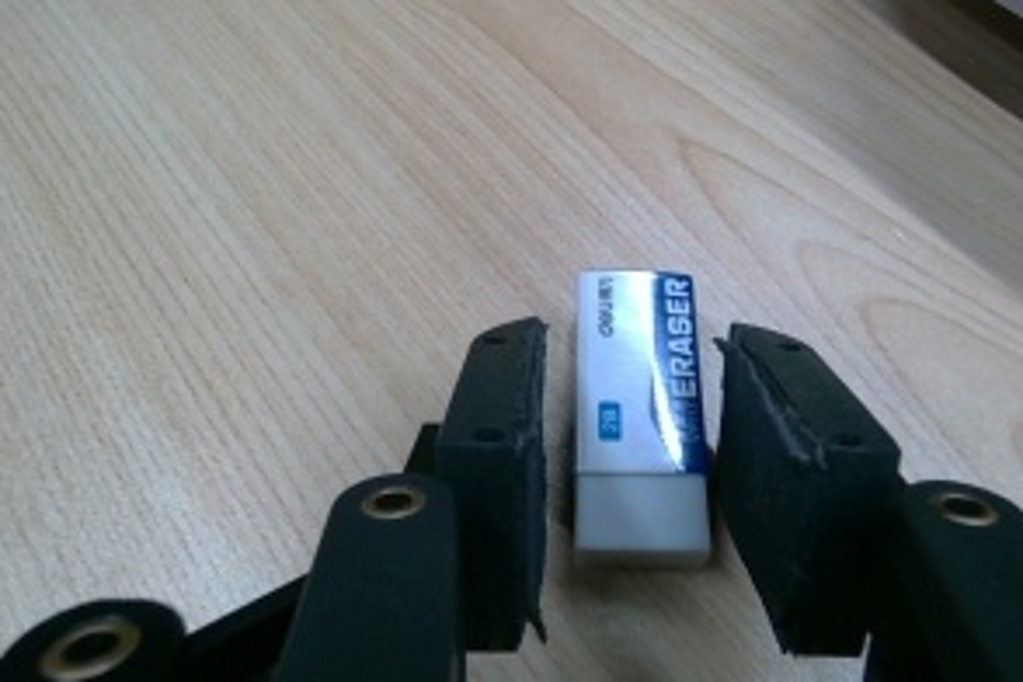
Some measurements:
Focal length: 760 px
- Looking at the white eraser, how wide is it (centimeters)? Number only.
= 1.5
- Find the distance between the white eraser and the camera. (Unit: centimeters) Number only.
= 9.2
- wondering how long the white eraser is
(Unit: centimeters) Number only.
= 3.8
